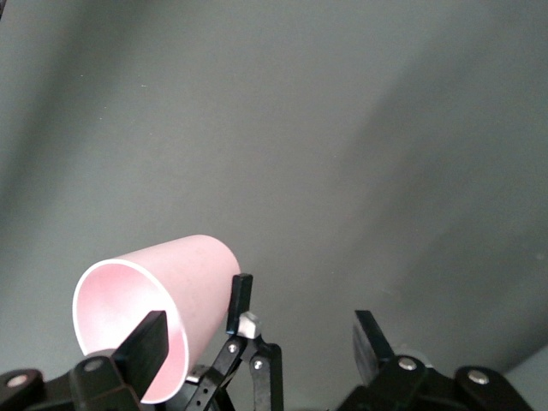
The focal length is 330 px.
In this image, the depth of the spot at pixel (331, 328) is roughly 693 mm.
The camera sees the spot at pixel (313, 221) at a depth of 619 mm.
From where the picture was taken, the spot at pixel (344, 55) is about 522 mm away.
In this photo, of the spot at pixel (349, 358) and the spot at pixel (385, 69), the more distant one is the spot at pixel (349, 358).
Going straight from the spot at pixel (437, 18) to the spot at pixel (344, 55) covers 145 mm.
As the crow flies, the spot at pixel (385, 69) to the spot at pixel (313, 221) is 283 mm.
Seen from the camera, the spot at pixel (437, 18) lies at a depth of 494 mm.
The spot at pixel (331, 328) and the spot at pixel (349, 358) are 89 mm apart.
